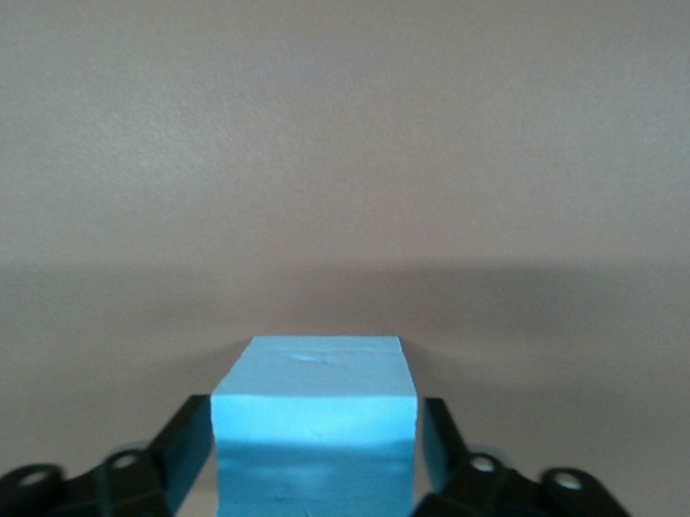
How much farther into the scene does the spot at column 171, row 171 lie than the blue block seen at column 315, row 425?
4.9 cm
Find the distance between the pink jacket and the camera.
Not in the image
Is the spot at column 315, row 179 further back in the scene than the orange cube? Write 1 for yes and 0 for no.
Can't see any orange cube
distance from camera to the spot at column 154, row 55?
15.9 cm
